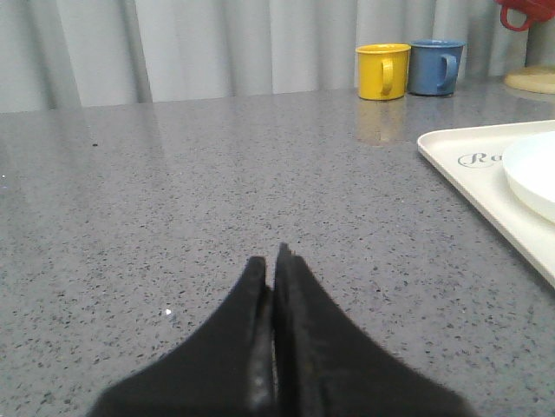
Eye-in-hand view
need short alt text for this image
Speckled countertop with mugs and a tray
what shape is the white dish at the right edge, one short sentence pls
It looks round, though part of it is cut off by the frame.
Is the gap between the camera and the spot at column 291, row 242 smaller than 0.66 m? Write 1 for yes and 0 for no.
1
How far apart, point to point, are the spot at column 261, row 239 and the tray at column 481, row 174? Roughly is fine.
0.20 m or so.
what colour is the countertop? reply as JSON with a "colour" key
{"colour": "grey"}
